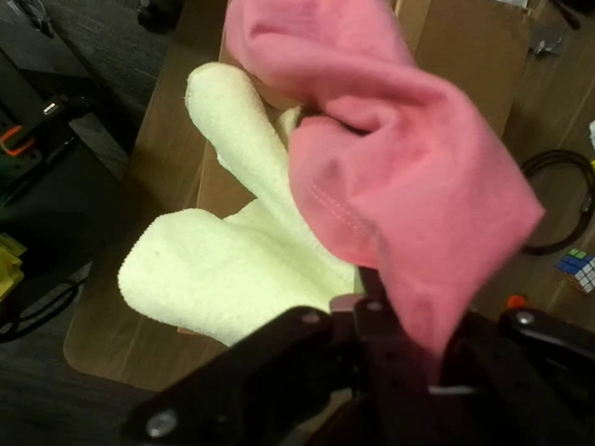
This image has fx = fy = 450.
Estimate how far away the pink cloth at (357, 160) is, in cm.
14.5
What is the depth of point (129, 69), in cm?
135.7
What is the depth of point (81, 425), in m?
1.625
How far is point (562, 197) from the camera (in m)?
0.912
